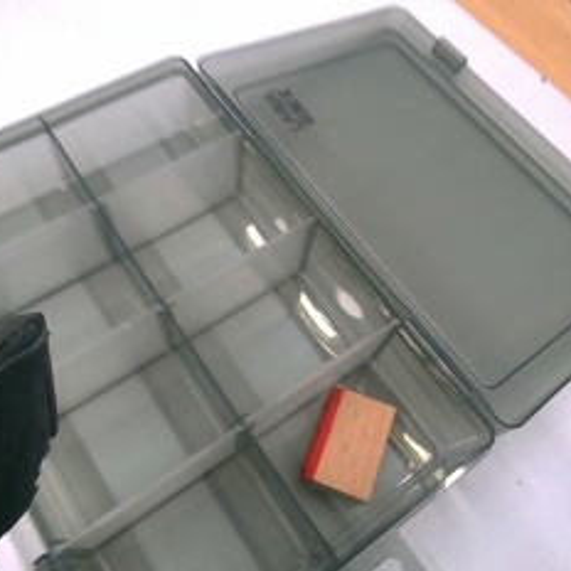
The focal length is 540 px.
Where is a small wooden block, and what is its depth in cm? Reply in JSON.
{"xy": [345, 454], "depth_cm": 18.5}
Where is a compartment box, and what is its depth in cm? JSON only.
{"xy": [190, 210], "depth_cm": 23.3}
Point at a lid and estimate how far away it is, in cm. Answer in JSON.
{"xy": [508, 252], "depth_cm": 23.8}
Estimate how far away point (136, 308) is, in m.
0.22
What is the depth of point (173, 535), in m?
0.18
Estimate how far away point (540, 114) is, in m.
0.28
